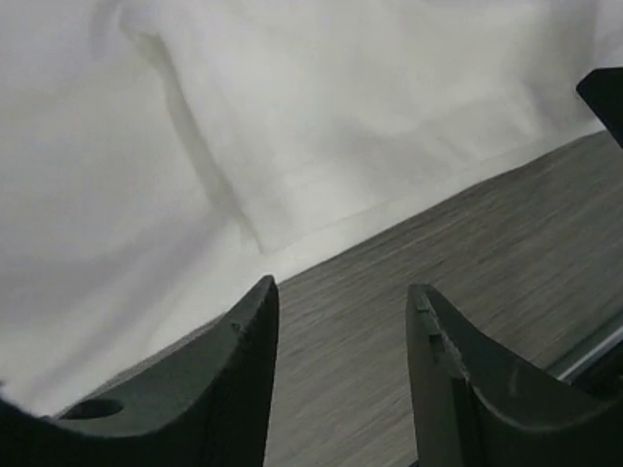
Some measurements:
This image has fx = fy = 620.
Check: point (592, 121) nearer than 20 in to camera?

yes

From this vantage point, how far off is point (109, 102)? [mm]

around 174 mm

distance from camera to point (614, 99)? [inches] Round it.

around 10 in

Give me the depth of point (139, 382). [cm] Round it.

around 9 cm

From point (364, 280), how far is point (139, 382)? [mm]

around 168 mm

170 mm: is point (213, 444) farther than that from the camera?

no

